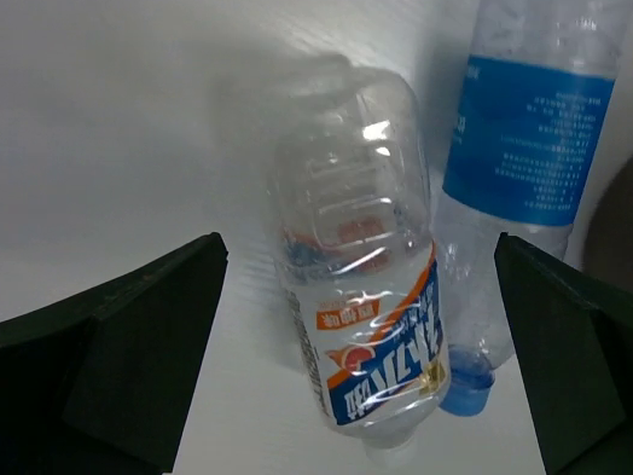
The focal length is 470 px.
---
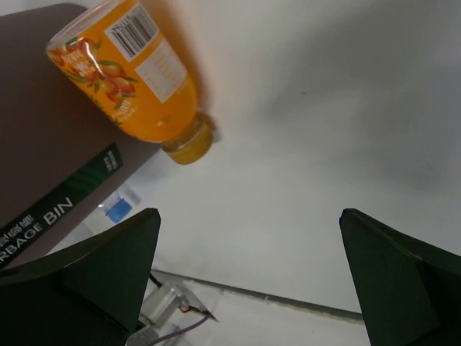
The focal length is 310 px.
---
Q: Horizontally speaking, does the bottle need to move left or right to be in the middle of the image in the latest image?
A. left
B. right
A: B.
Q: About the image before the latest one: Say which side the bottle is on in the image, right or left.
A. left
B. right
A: B.
